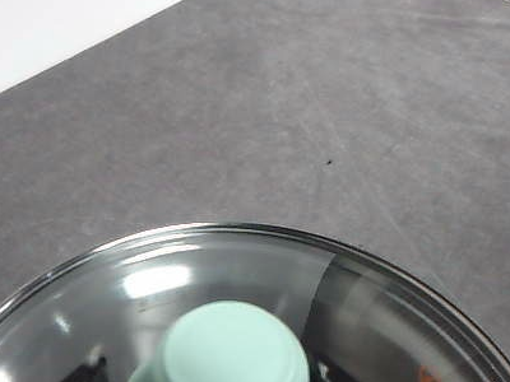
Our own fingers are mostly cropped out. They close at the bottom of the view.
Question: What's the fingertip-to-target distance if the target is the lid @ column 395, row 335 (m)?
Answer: 0.073 metres

